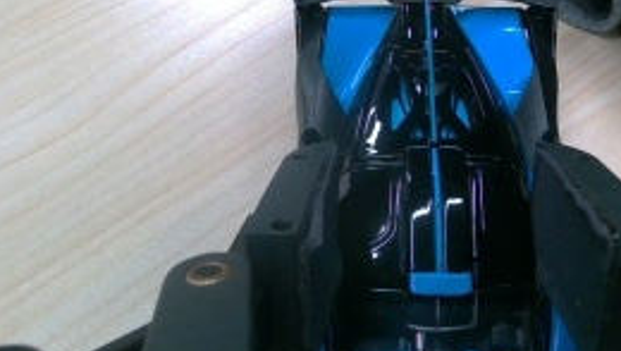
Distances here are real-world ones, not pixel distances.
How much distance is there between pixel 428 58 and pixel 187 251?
80 millimetres

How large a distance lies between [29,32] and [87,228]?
0.260 feet

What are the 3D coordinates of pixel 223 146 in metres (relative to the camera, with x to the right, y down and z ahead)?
(-0.025, -0.009, 0.156)

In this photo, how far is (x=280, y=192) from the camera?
3.26 inches

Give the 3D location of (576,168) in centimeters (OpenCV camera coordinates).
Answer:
(4.4, -0.1, 7.9)

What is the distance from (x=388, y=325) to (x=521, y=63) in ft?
0.214

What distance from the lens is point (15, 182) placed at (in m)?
0.158

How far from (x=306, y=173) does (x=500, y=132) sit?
0.134 ft

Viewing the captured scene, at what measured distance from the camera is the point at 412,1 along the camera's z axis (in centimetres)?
12.3

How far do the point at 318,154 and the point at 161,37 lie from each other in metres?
0.108

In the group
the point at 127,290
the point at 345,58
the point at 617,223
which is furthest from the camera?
the point at 127,290

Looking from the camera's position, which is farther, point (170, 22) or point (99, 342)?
point (170, 22)

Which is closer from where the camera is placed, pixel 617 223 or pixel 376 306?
pixel 617 223

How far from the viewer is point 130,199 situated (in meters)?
0.152

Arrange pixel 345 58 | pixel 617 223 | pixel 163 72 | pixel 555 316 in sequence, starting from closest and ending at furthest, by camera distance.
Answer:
pixel 617 223 → pixel 555 316 → pixel 345 58 → pixel 163 72

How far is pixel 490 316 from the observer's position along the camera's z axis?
0.284 feet

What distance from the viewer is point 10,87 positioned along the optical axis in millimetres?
175

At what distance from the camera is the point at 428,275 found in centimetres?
9.0

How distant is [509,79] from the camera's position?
0.108 m

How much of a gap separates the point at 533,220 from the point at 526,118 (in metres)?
0.024

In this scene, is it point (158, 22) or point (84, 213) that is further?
point (158, 22)

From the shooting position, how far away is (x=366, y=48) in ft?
0.386

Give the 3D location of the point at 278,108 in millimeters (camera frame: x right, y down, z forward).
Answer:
(-9, -20, 160)
